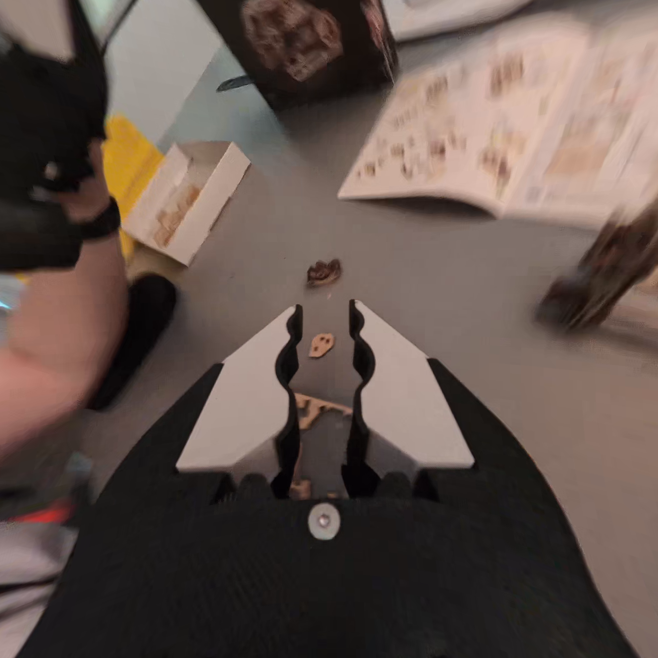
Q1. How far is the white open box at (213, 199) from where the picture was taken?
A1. The depth is 14.1 inches.

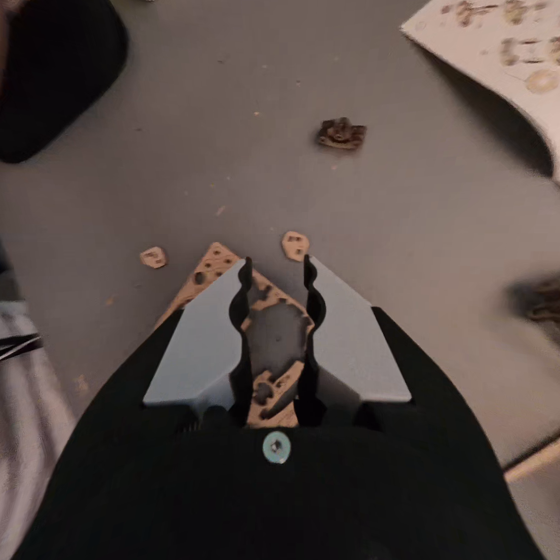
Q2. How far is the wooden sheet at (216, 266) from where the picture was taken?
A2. The depth is 7.4 inches.

